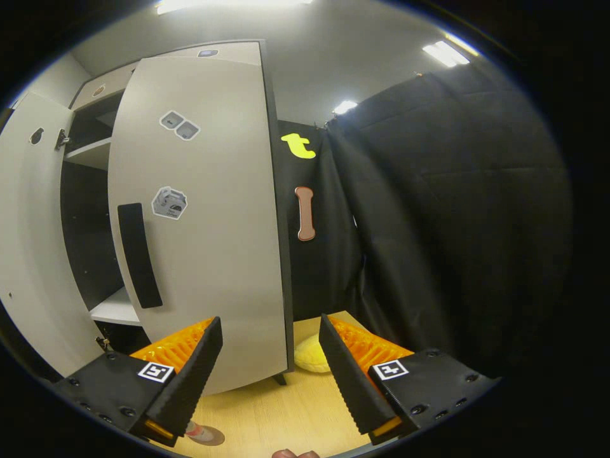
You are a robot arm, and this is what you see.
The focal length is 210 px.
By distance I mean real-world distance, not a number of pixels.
(1) Let me check the distance from the spot at pixel (275, 300) to the spot at pixel (327, 275).
Solution: 35.9 inches
(2) Let me check the distance from the yellow cushion at (311, 355) to the spot at pixel (283, 170).
Solution: 39.7 inches
(3) Let me check the distance from the spot at pixel (183, 217) to the spot at pixel (346, 124).
Solution: 54.4 inches
(4) Let me check the distance from the spot at pixel (195, 183) to the spot at pixel (333, 264).
Solution: 43.0 inches
